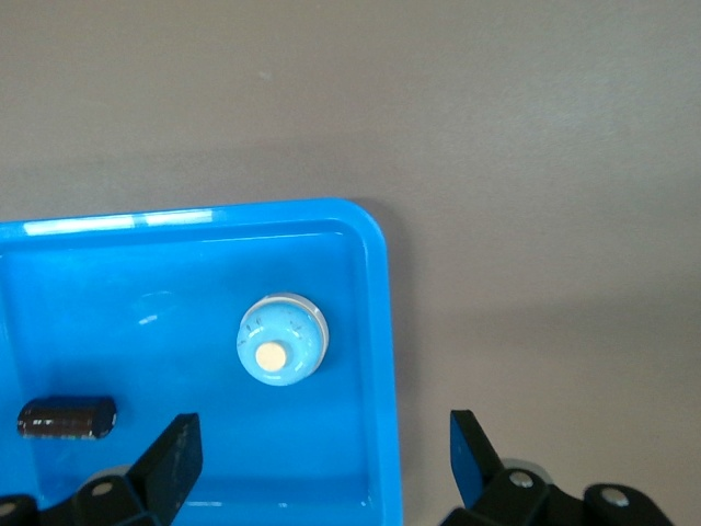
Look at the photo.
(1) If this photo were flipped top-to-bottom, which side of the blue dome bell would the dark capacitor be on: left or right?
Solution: left
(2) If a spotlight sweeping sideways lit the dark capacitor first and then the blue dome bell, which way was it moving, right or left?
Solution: right
